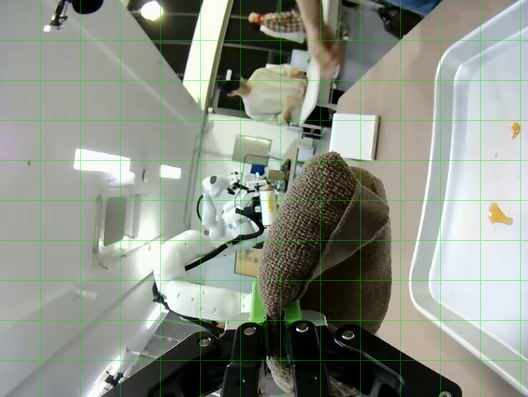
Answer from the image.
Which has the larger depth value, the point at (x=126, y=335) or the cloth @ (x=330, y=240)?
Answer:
the point at (x=126, y=335)
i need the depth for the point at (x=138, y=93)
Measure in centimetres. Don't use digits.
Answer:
two hundred ninety-five centimetres
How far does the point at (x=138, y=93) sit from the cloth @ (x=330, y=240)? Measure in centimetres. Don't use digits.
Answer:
three hundred thirty-eight centimetres
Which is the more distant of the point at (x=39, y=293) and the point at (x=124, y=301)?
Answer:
the point at (x=124, y=301)
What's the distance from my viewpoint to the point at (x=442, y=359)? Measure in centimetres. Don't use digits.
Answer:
twenty-nine centimetres
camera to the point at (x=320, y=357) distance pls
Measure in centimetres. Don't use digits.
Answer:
nine centimetres
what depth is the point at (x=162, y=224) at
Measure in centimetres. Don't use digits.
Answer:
four hundred twenty-seven centimetres
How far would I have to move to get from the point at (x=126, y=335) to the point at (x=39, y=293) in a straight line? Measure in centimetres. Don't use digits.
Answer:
one hundred eighty centimetres
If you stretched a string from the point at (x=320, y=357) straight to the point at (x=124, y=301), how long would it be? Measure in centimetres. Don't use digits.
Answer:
three hundred sixty-nine centimetres
